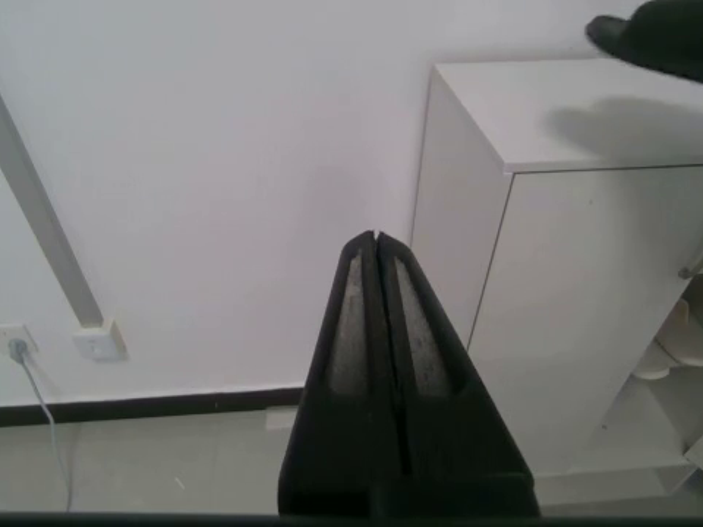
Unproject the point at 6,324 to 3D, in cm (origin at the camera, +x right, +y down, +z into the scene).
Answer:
(-58.4, 10.3, 78.7)

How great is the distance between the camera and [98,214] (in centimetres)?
66.8

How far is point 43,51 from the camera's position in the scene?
53.0 cm

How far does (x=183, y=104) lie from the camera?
58.4 cm

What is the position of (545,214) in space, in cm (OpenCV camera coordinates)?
(16.1, -4.1, 40.4)

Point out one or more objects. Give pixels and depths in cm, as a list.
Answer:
- cabinet (573, 293): 47.7 cm

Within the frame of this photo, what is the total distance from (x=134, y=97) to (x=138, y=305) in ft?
1.170

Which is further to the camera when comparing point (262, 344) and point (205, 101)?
point (262, 344)

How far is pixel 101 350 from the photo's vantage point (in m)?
0.820

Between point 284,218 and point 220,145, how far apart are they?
0.141m

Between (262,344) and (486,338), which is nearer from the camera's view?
(486,338)

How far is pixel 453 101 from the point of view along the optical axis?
0.505m

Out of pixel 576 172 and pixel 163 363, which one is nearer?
pixel 576 172

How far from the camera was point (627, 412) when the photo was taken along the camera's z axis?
88.2 cm

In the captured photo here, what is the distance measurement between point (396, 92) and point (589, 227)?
0.983 feet

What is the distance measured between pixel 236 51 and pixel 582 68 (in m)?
0.399

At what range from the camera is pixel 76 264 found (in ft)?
2.348

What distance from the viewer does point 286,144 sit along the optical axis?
63.2cm
